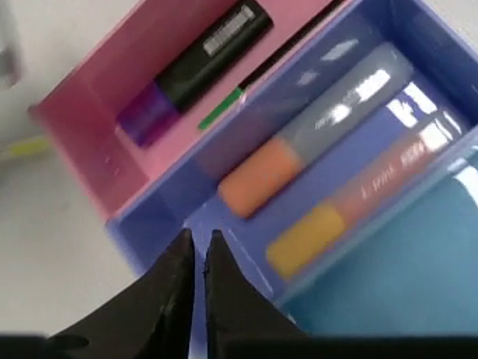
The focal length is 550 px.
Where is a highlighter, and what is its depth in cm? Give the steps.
Pixel: (383, 72)
Edges: (228, 205), (403, 55)
Size in the image = sqrt((403 - 228)**2 + (205 - 55)**2) = 230 px
Real size ~ 11.8 cm
Distance from the camera = focal length * real size / size in the image = 550 * 11.8 / 230 = 28.2 cm
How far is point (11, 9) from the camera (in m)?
0.381
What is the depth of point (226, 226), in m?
0.311
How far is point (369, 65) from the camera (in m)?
0.281
